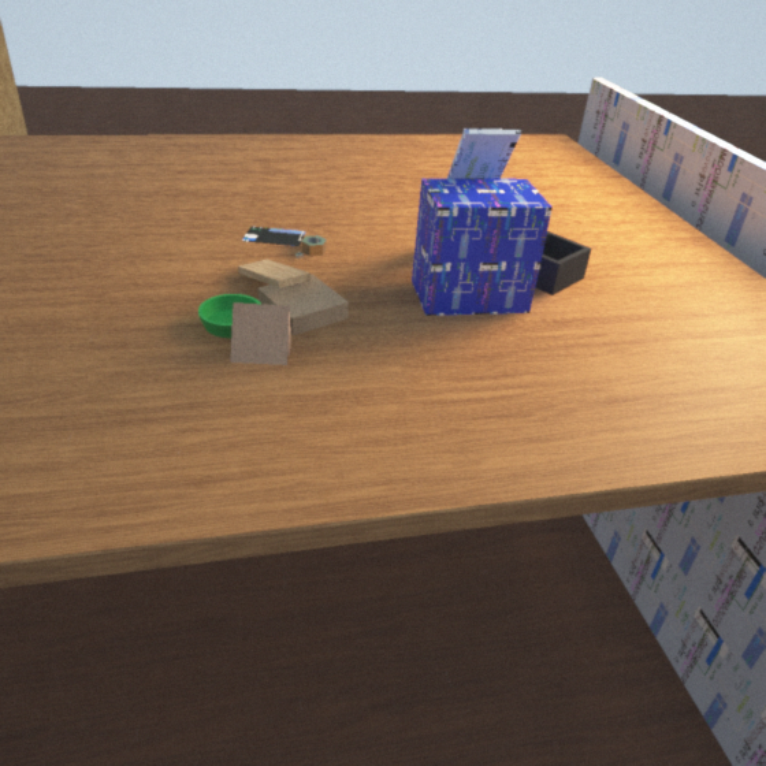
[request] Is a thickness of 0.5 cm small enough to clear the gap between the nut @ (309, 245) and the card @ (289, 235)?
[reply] Yes
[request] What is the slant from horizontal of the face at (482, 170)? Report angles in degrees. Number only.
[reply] 57
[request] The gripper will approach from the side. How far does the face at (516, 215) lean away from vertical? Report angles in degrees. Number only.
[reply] 0
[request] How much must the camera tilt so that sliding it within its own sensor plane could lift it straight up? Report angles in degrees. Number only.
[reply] 36
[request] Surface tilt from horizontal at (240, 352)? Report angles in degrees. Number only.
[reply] 55
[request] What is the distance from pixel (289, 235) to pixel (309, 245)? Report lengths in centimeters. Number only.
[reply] 7.5
